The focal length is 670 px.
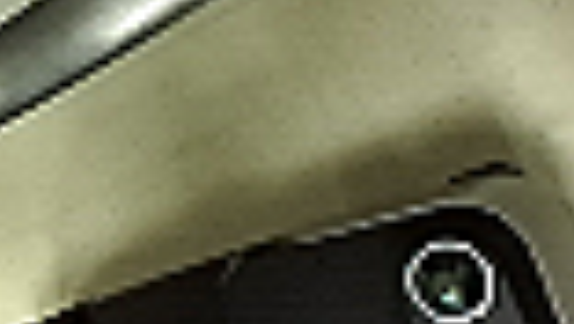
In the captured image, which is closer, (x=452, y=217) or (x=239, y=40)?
(x=452, y=217)

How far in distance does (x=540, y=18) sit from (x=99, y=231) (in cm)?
60.7

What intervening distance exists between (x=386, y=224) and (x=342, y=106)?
335mm

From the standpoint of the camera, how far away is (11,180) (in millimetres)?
978

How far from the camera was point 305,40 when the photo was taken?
2.647 feet

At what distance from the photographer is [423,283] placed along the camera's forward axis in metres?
0.45

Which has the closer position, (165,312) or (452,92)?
(165,312)

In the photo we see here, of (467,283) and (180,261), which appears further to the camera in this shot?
(180,261)

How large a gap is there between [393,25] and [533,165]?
8.38 inches

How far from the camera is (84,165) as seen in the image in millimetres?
922

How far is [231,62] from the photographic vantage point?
0.84 m

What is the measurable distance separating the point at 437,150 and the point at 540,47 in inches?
5.72

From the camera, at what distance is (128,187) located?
35.12 inches

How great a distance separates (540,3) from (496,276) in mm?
388

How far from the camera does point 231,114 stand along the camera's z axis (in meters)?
0.84

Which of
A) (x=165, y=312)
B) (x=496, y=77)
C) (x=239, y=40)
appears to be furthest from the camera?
(x=239, y=40)

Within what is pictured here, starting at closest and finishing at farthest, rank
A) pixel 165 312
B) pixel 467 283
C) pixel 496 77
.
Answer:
pixel 467 283
pixel 165 312
pixel 496 77

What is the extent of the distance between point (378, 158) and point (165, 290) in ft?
0.97

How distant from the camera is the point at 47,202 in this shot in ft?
3.10

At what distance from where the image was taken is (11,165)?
3.212ft

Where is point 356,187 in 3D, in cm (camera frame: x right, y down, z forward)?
(7.8, 3.0, 77.7)

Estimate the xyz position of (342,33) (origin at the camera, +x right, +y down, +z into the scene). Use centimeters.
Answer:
(6.3, -15.1, 79.2)

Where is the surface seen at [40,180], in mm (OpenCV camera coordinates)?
(-365, 27, 953)
